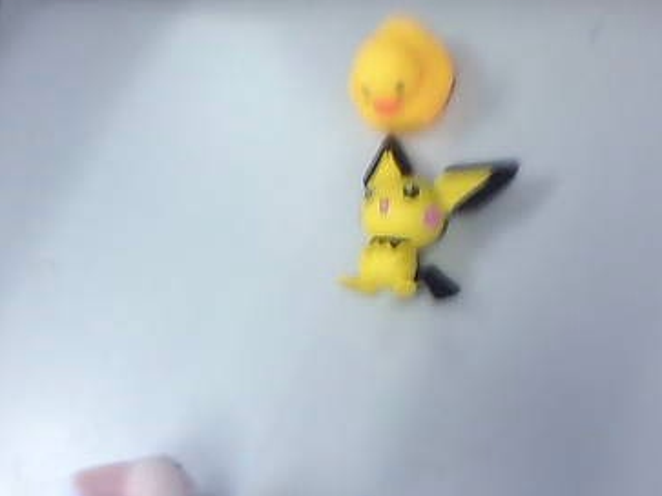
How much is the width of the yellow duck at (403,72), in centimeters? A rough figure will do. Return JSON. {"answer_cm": 4}
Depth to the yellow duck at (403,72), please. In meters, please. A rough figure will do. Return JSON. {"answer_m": 0.32}
